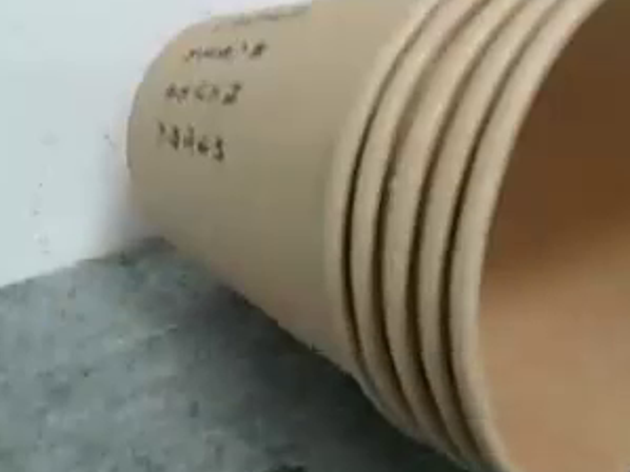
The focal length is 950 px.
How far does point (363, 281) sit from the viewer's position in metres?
0.118

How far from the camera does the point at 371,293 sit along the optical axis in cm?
11.8

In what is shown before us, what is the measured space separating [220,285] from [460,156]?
0.122m

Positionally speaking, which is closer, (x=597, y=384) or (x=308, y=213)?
(x=308, y=213)

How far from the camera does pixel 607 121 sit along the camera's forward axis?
0.152m

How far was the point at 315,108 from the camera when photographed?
134 millimetres

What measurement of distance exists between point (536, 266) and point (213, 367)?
0.224 feet

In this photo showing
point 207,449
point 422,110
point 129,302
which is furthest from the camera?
point 129,302

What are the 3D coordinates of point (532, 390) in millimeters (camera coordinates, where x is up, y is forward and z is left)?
(-26, 154, -36)

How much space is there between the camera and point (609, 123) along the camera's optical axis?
152 mm

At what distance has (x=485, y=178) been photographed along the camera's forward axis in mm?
101

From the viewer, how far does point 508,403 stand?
5.93 inches

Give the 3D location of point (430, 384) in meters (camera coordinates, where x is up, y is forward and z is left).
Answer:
(-0.018, 0.115, -0.014)

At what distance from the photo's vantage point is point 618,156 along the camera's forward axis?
0.155 m

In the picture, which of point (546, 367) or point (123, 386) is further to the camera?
point (123, 386)

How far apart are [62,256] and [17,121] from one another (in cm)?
3.5

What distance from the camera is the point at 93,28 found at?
0.223 metres

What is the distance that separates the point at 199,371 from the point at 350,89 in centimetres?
8.6

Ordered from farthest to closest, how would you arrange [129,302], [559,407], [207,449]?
[129,302] > [207,449] > [559,407]

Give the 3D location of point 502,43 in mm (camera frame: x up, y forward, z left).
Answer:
(21, 106, -21)

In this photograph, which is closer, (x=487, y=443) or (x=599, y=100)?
(x=487, y=443)

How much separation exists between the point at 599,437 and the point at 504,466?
0.035 metres

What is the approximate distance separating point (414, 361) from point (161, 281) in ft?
0.396
